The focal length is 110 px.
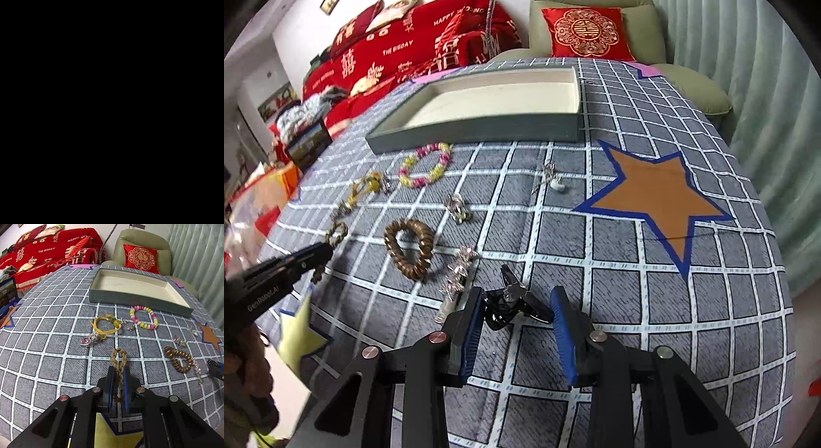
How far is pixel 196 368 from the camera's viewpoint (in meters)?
0.146

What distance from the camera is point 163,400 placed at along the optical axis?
0.191 feet

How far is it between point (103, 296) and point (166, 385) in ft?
0.695

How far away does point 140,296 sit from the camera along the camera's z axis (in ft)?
0.734

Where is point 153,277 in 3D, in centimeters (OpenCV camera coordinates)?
(16.6, -24.3, 36.8)

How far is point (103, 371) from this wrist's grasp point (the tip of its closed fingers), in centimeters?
2.4

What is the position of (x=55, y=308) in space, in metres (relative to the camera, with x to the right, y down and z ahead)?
(-0.130, -0.065, 0.217)

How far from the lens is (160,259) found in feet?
3.212

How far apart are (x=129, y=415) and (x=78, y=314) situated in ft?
0.647

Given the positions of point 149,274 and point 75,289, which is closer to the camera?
point 75,289

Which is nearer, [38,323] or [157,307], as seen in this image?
[38,323]

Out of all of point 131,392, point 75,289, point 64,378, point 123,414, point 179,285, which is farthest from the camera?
point 179,285

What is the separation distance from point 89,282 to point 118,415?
0.364 metres

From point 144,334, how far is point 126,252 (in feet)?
3.907

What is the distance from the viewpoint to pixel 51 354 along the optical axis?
145mm

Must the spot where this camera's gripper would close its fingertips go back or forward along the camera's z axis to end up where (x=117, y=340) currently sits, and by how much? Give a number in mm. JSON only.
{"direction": "forward", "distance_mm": 47}

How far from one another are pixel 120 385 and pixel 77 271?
49.8 cm

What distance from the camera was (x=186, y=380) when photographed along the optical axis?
136mm

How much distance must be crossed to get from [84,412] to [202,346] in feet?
0.921

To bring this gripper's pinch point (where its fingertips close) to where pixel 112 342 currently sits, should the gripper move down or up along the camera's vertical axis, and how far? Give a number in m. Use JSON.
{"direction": "up", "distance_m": 0.031}

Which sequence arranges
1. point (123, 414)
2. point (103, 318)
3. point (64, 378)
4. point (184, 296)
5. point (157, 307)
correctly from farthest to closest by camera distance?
point (184, 296) → point (157, 307) → point (103, 318) → point (64, 378) → point (123, 414)

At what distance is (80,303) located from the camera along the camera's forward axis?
22.9 cm

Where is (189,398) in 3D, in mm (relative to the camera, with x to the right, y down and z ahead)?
(123, 99, 115)

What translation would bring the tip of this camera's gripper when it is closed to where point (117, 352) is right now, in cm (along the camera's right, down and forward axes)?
(-0.2, -1.9, 2.1)

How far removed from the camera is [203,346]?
19.4 centimetres

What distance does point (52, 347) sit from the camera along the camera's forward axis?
153mm

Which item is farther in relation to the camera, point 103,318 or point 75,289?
point 75,289
